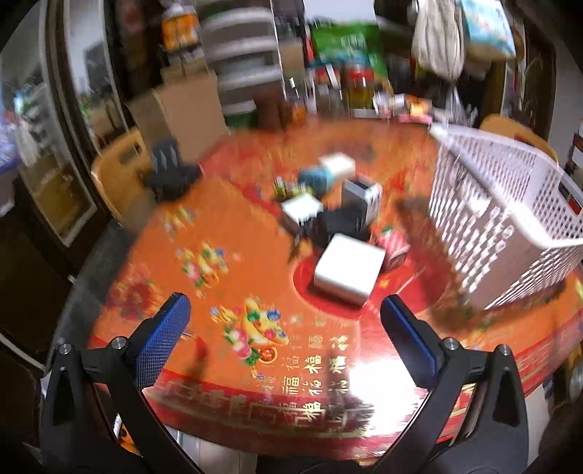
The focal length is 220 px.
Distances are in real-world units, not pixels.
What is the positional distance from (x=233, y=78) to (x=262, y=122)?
20.1 centimetres

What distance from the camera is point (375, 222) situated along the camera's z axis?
1.009ft

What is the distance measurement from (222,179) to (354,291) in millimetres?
362

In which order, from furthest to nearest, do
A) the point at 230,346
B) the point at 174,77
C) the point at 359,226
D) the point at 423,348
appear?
the point at 174,77
the point at 359,226
the point at 230,346
the point at 423,348

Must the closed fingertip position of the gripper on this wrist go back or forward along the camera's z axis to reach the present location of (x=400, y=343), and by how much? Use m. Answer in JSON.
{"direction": "back", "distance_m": 0.053}

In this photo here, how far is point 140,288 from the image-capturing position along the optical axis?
25.8 cm

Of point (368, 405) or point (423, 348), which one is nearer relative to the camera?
point (423, 348)

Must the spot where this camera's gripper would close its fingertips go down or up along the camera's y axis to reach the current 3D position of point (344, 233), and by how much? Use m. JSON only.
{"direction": "up", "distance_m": 0.031}

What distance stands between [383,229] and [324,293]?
134mm

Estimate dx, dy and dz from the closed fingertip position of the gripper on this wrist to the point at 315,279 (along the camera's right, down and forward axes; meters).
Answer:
(0.030, 0.016, 0.090)

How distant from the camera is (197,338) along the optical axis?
0.671 feet

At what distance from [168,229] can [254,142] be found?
362 mm

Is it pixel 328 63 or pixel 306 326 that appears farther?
pixel 328 63

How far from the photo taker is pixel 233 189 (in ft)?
1.36

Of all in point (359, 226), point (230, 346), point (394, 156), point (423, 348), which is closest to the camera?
point (423, 348)

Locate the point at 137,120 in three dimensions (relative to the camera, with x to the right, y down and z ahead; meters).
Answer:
(-0.370, -0.271, 0.411)

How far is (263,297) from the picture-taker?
0.790ft

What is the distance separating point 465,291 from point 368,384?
15.8 centimetres

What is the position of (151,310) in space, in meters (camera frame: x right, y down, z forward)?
(-0.173, 0.103, 0.233)

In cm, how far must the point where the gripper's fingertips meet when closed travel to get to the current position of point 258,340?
10.8

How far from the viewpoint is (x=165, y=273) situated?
10.86 inches

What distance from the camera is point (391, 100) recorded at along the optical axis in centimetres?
65.2

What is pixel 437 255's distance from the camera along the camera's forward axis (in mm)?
248

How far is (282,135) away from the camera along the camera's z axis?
602 mm

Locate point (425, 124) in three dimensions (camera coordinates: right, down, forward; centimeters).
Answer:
(49.6, -37.6, 61.3)

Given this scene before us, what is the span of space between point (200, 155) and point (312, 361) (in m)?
0.53
